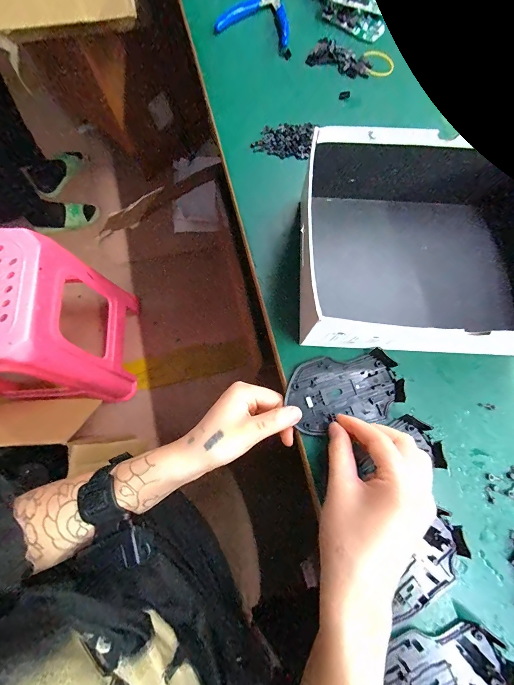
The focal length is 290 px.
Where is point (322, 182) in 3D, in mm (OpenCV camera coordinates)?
(73, -177, 321)

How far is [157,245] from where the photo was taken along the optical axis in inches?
45.07

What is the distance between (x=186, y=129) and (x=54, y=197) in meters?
0.631

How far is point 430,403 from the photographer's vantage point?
291 millimetres

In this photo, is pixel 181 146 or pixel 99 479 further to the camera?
pixel 181 146

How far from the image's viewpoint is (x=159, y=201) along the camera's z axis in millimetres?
1089

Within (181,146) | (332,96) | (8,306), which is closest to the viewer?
(332,96)

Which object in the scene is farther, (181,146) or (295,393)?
(181,146)

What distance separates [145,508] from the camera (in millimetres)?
292

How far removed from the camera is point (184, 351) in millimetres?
1096

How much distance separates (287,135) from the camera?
37.4 centimetres

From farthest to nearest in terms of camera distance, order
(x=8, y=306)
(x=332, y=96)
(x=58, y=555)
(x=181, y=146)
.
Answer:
(x=181, y=146) > (x=8, y=306) > (x=332, y=96) > (x=58, y=555)

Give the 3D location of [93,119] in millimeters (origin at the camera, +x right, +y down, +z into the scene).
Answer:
(-606, -827, 1079)

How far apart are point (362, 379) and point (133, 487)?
9.62 inches

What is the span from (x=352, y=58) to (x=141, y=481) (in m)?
0.599

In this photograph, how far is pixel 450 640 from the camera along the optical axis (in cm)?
24.3

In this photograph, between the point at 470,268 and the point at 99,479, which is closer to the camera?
the point at 99,479

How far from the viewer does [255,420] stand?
0.870 ft

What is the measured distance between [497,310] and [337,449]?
23.1 centimetres

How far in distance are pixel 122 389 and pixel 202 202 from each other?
0.757 m

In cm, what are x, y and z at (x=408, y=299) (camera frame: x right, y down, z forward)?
(17.5, -4.9, 33.4)

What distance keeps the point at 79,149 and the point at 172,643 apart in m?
1.489

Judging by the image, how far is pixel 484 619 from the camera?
24.8 centimetres
